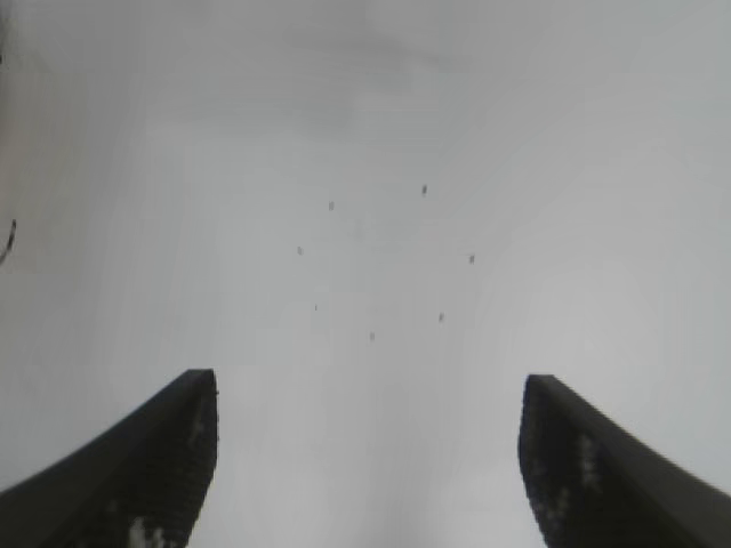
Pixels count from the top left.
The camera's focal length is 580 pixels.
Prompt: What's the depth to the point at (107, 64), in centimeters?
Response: around 29 centimeters

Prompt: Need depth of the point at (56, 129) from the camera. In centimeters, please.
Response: around 30 centimeters

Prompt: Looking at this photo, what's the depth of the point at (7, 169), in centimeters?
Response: around 31 centimeters

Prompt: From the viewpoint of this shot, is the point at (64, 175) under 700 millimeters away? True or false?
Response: true

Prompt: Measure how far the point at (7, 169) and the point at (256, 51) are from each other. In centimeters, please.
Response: around 14 centimeters

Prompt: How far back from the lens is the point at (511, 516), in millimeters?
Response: around 317 millimeters

